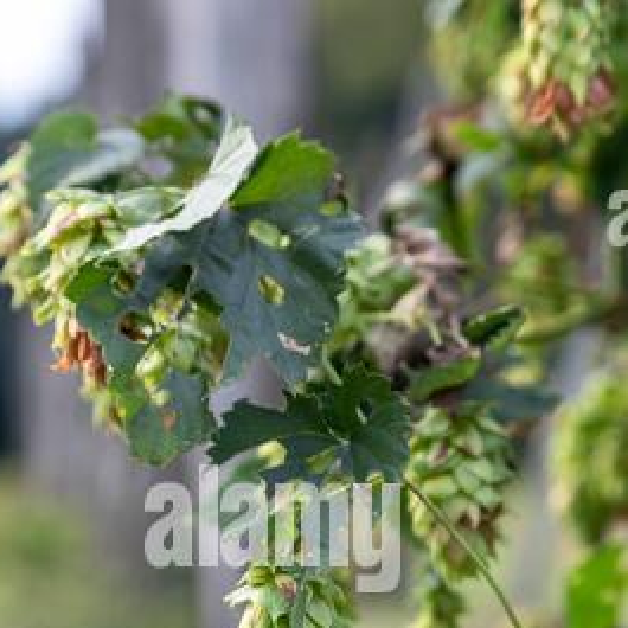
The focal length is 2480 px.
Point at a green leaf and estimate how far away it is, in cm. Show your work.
Position in the image: (328, 430)
Edge pixels: (214, 434), (408, 427)
Apparent size = sqrt((408 - 214)^2 + (434 - 427)^2) = 194 px
Actual size: about 4.5 cm
Distance from the camera = focal length * actual size / apparent size = 2480 * 4.5 / 194 = 57.5 cm
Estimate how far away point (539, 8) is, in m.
0.627
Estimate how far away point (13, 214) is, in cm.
66.4
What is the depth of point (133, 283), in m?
0.567
